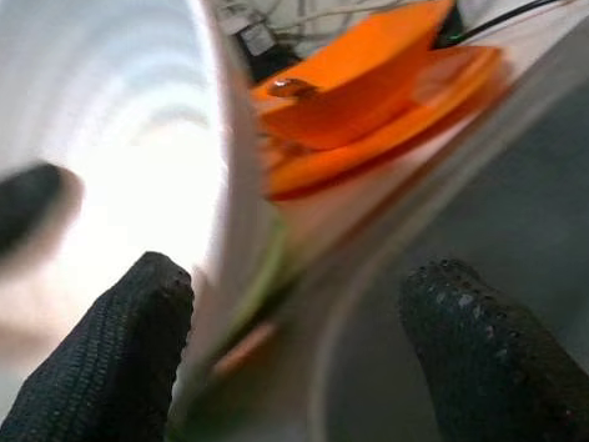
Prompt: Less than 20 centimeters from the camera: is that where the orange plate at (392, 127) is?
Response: nope

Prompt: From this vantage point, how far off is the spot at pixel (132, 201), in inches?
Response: 7.8 inches

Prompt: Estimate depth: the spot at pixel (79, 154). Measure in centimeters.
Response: 20.4 centimeters

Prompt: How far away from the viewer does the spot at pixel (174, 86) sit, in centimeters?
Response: 17.9 centimeters

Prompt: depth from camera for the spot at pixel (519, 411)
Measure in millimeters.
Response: 66 millimeters

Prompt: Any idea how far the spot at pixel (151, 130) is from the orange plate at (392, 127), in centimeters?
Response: 20.3 centimeters

